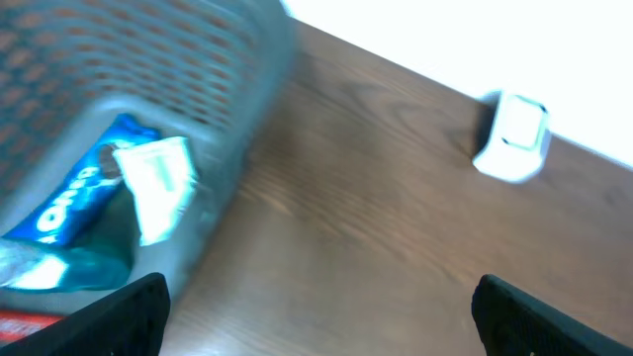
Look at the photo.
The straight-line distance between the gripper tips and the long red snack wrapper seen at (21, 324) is 419 millimetres.
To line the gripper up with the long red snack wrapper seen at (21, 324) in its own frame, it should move 318 millimetres left and 218 millimetres down.
